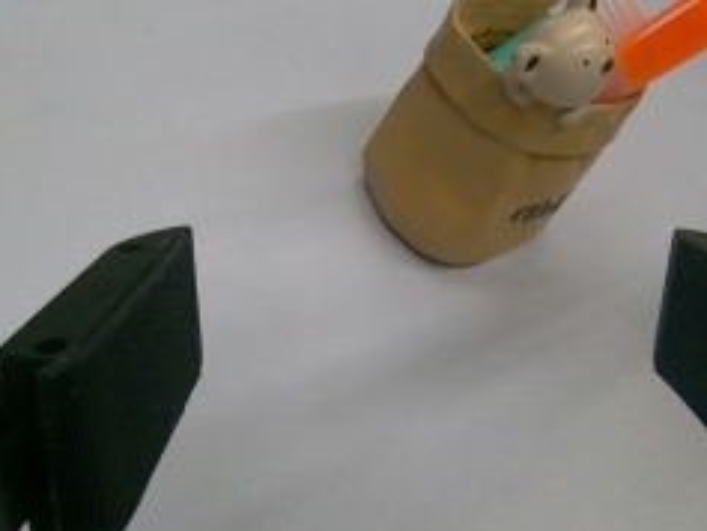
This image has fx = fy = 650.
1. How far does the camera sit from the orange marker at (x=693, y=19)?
Approximately 17.9cm
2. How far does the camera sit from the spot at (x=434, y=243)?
Approximately 23.3cm
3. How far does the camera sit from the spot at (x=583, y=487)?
Approximately 20.3cm
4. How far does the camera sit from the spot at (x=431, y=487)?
Approximately 18.9cm
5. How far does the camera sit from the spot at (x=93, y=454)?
Approximately 7.3cm
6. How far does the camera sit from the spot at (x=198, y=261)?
Approximately 21.6cm
